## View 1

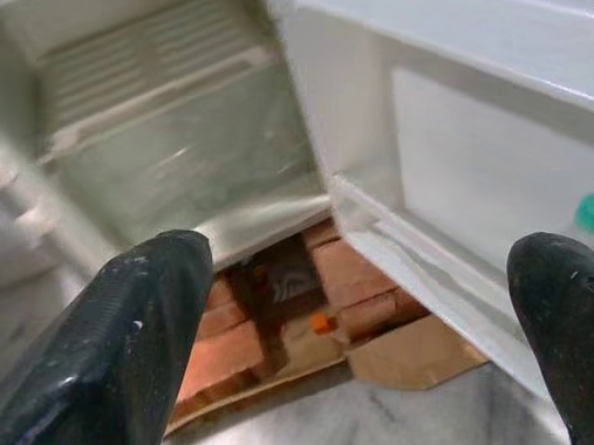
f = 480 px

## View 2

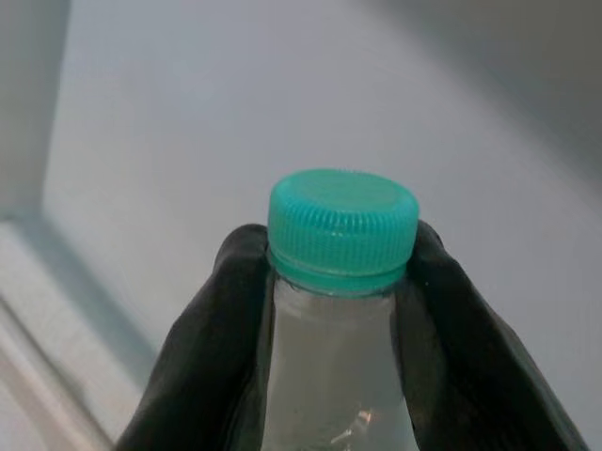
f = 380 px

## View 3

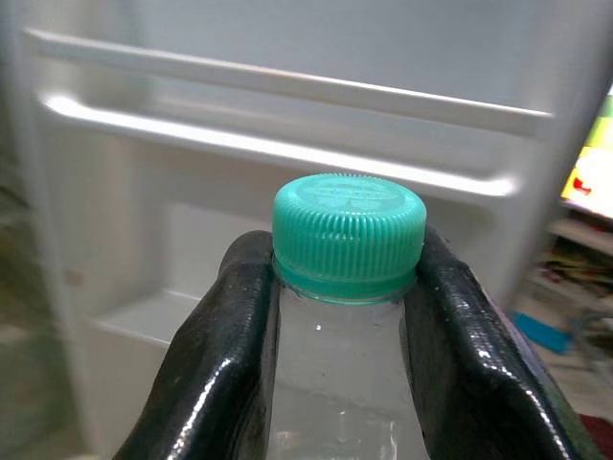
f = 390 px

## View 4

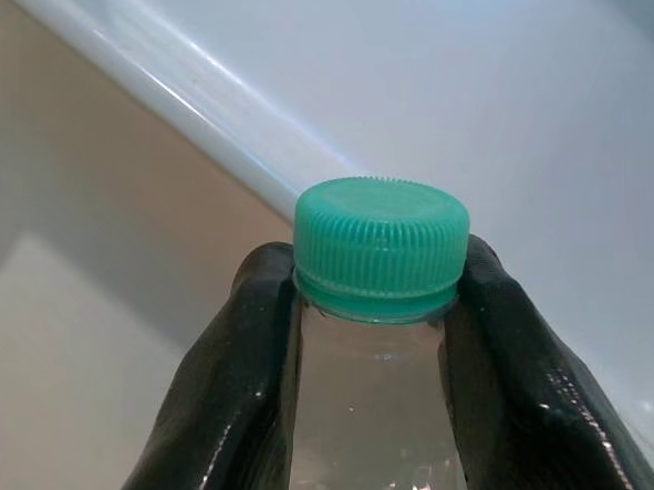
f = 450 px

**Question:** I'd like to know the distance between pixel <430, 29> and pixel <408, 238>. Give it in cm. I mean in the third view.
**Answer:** Just about 23.8 cm.

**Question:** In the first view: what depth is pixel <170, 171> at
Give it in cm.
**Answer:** 71.9 cm or so.

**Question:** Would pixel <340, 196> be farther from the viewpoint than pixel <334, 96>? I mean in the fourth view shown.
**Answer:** no

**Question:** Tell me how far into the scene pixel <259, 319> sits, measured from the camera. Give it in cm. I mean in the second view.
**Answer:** Depth: 6.2 cm.

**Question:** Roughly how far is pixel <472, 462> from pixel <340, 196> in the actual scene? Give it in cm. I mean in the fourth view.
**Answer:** Roughly 4.8 cm in a straight line.

